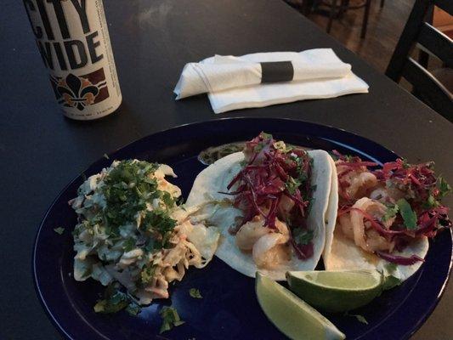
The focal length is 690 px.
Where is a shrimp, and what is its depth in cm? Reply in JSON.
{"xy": [365, 227], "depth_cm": 50.5}
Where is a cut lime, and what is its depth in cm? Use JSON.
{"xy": [336, 288], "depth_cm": 45.0}
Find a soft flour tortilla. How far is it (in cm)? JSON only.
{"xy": [230, 213], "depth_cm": 54.1}
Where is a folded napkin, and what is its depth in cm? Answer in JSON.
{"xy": [261, 76], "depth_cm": 64.6}
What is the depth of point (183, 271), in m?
0.485
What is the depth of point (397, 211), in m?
0.504
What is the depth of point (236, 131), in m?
0.586
